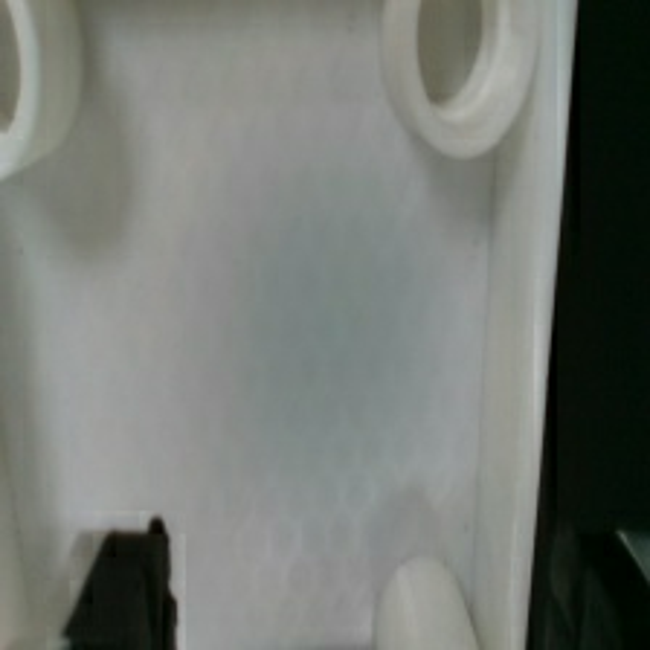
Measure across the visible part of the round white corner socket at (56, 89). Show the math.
Real span ≈ 1.6 cm
Edges: (18, 89), (79, 89)
Span in the image = 79 - 18 = 61 px
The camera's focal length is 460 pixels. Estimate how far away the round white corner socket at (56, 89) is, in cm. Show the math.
Depth = focal length × real span / span in the image = 460 × 1.6 / 61 = 12.1 cm
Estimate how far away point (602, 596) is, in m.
0.069
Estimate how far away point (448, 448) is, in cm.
15.6
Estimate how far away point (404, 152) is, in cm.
13.6
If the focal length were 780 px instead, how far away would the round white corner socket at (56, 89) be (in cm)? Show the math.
Depth = focal length × real span / span in the image = 780 × 1.6 / 61 = 20.5 cm
